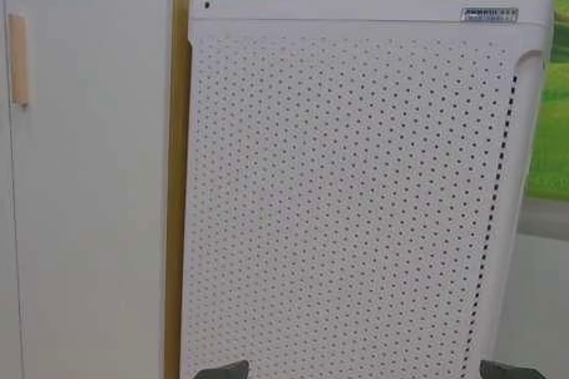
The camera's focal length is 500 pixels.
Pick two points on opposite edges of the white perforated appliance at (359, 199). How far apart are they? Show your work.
Actual size ≈ 54.9 cm
Edge pixels: (187, 195), (519, 203)
Size in the image = √((519 - 187)² + (203 - 195)²) = 332 px
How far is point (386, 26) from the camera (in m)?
0.682
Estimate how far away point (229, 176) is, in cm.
82.9
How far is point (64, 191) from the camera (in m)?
0.968
